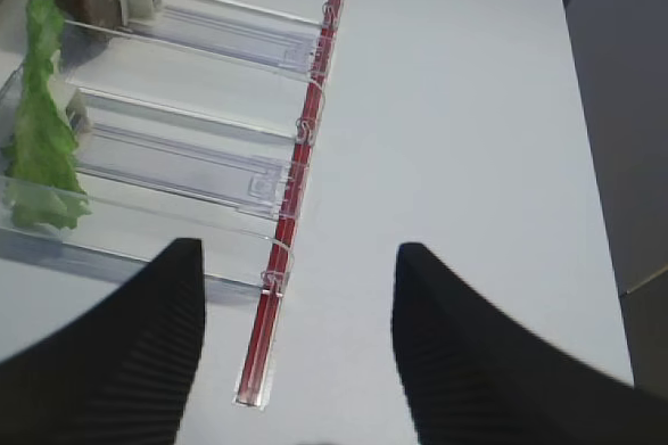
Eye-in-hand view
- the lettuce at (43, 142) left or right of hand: left
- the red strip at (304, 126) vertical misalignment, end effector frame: 5.1cm down
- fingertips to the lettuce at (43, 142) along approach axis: 13.5cm
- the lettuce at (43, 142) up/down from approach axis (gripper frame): 2.1cm down
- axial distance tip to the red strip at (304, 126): 24.6cm
